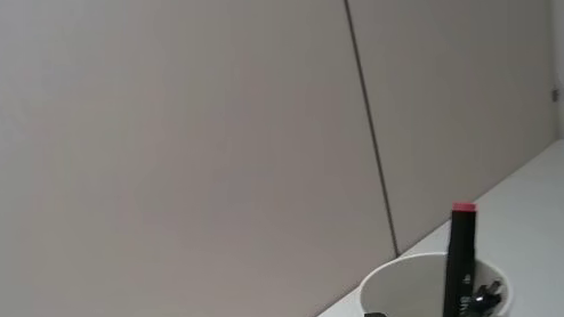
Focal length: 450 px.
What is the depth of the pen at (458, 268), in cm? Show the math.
Real size ≈ 1.6 cm
Opposite edges: (447, 268), (474, 270)
Apparent size = √((474 - 447)² + (270 - 268)²) = 27 px
Distance from the camera = focal length × real size / apparent size = 450 × 1.6 / 27 = 26.7 cm
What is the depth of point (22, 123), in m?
0.293
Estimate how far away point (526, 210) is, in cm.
55.5
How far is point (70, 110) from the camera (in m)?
0.309
